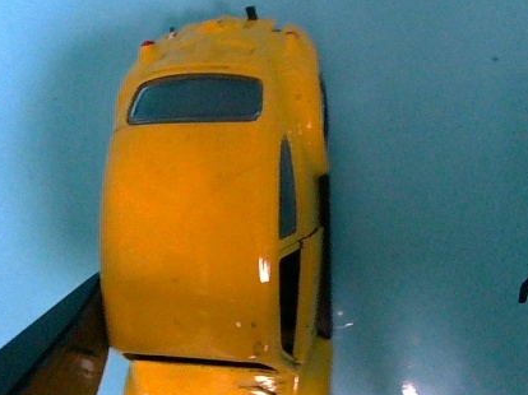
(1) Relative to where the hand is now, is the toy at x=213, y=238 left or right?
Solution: Left.
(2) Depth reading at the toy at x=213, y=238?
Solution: 8.3 centimetres.
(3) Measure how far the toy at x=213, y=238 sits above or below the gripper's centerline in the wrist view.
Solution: 1.8 centimetres up.
